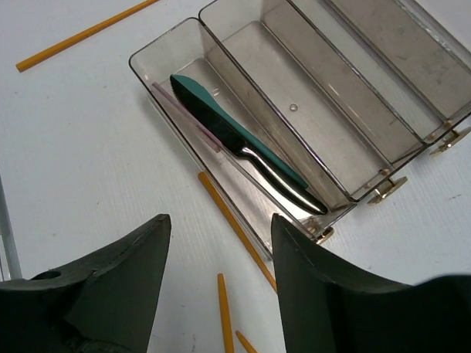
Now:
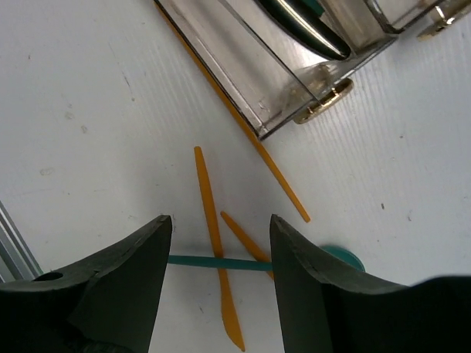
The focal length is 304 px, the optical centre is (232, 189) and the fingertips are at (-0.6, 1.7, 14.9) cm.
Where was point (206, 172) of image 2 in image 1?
[226, 295]
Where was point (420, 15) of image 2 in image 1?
[367, 192]
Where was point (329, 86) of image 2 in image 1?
[318, 231]
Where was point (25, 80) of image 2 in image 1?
[89, 219]
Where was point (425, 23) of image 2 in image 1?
[370, 196]
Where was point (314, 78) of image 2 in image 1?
[308, 226]
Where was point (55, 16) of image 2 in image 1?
[125, 178]
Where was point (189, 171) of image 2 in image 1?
[212, 294]
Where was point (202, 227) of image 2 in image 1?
[219, 347]
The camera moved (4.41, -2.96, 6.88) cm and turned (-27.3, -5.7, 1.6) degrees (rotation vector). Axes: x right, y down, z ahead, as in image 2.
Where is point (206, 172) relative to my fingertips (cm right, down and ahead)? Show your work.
Match in image 1: (226, 295)
Lens distortion: small
Corrected for the turn = (226, 295) rotated by (27.3, 5.7, -1.6) degrees = (257, 146)
Parallax in x = 257 - 206 = 51 px
Pixels from centre = 257 - 232 = 25 px
Depth = (focal length · move right - pixels from centre · move ahead) / parallax = (304 · 4.41 - 25 · 6.88) / 51 = (1340.64 - 172) / 51 = 1168.64 / 51 = 22.9 cm
Right of the camera = (x - centre x) · depth / focal length = (206 - 232) · 22.9 / 304 = -2.0 cm
Down from the camera = (y - centre y) · depth / focal length = (172 - 189) · 22.9 / 304 = -1.3 cm
Offset = (right, down, depth) - fingertips = (-2.0, -1.3, 22.9) - (-0.6, 1.7, 14.9) = (-1.4, -3.0, 8.0) cm
Would closing now pinch that exact spot? no
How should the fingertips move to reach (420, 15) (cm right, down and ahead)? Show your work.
Match in image 1: (367, 192)
Lens distortion: too large to triangulate
Depth by eye ≈ 13.0 cm
Right of the camera ≈ 8.2 cm
Down from the camera ≈ -7.6 cm
Offset = (right, down, depth) - fingertips = (8.2, -7.6, 13.0) - (-0.6, 1.7, 14.9) = (8.8, -9.3, -1.9) cm
Would closing now pinch that exact spot? no
